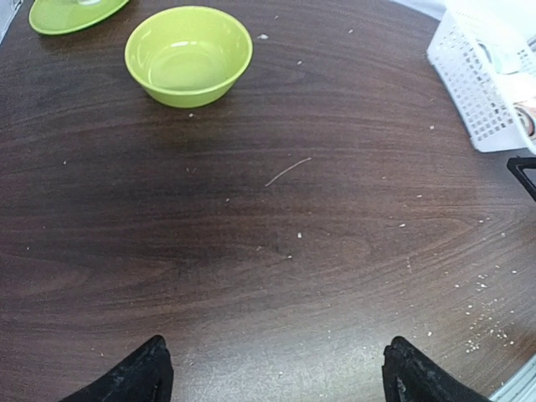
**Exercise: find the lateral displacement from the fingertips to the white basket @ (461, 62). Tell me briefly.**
Something like 267mm to the right.

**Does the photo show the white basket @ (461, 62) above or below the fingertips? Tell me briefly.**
In the photo, the white basket @ (461, 62) is above the fingertips.

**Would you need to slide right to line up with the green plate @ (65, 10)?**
No.

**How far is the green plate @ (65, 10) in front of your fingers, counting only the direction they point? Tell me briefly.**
Approximately 250mm.

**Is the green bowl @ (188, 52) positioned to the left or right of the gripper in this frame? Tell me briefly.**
Left.

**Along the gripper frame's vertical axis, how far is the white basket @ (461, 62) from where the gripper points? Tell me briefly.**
Estimate: 154mm up.

